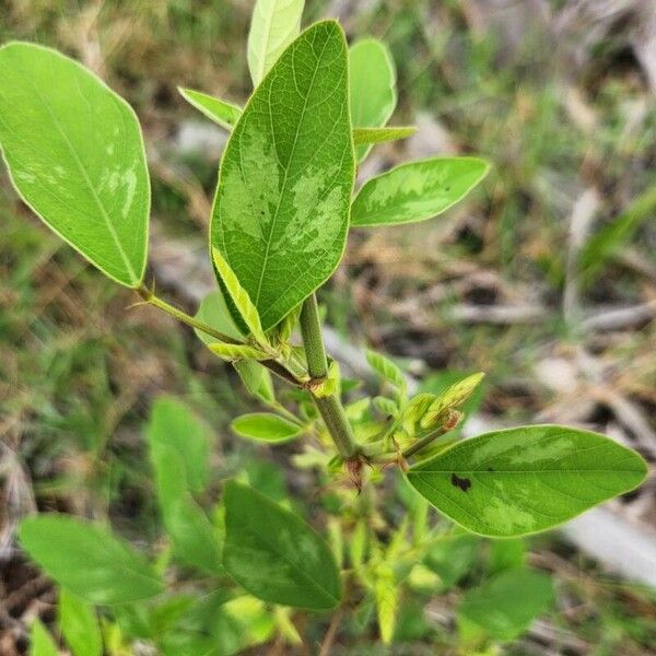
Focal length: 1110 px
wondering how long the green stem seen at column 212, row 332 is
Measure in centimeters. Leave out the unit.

3.5

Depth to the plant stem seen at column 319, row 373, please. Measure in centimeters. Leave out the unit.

21.5

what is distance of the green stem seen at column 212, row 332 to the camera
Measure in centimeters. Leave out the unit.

20.7

